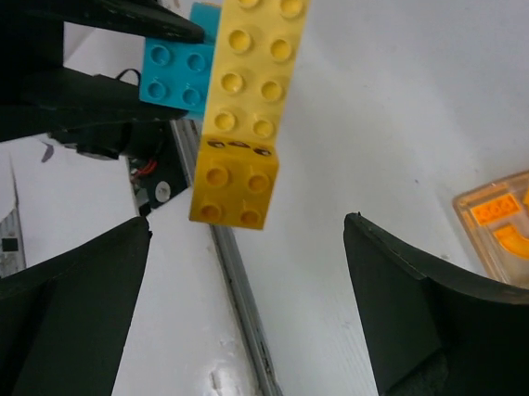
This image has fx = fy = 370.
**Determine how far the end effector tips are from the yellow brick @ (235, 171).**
Approx. 2.3 centimetres

